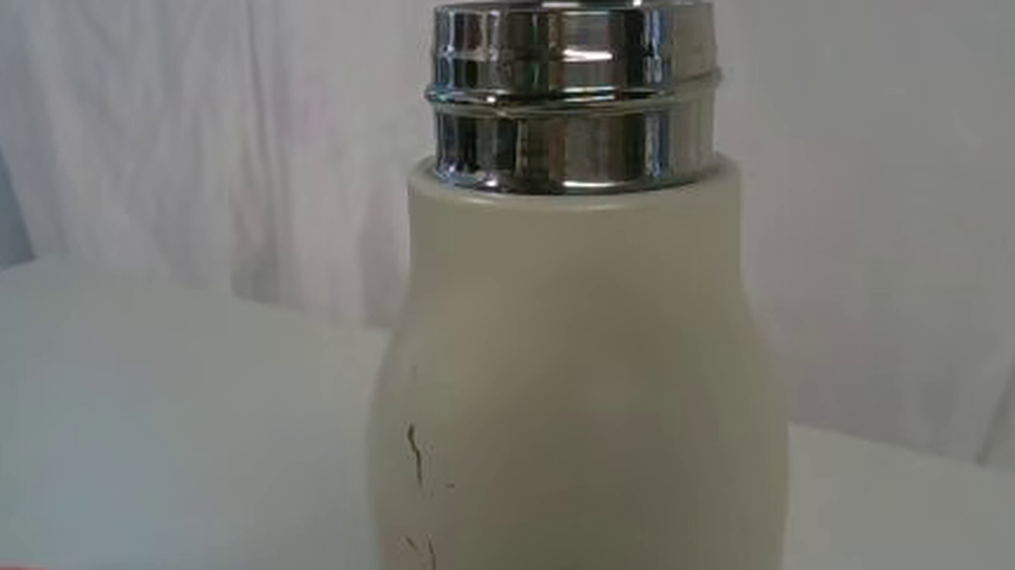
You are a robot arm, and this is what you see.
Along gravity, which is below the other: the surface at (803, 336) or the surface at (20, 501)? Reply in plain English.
The surface at (20, 501) is lower.

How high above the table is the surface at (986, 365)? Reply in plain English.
It's 3.2 centimeters up.

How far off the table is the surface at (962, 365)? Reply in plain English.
Its height is 3.0 centimeters.

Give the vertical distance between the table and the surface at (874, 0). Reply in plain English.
It's 20.9 centimeters up.

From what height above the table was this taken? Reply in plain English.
It's 22.9 centimeters up.

